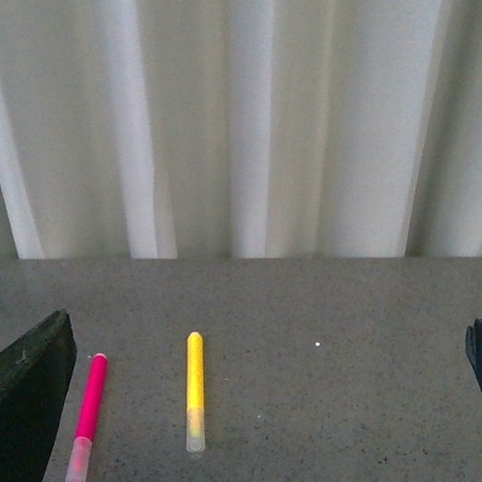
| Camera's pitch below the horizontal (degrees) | 30 |
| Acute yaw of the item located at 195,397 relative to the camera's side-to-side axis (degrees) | 86 |
